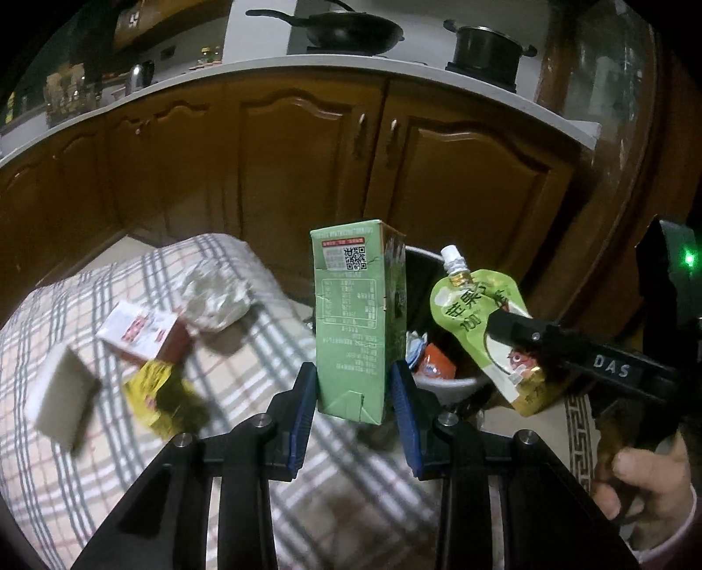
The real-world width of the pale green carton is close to 42 mm.
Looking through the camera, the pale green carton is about 110 mm away.
